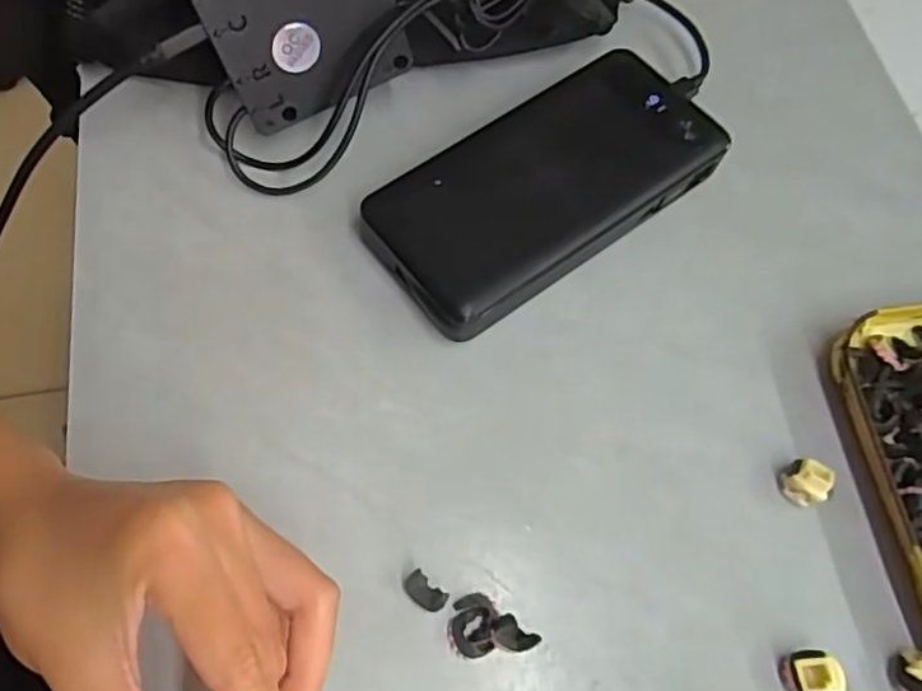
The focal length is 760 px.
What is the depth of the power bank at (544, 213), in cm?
33.5
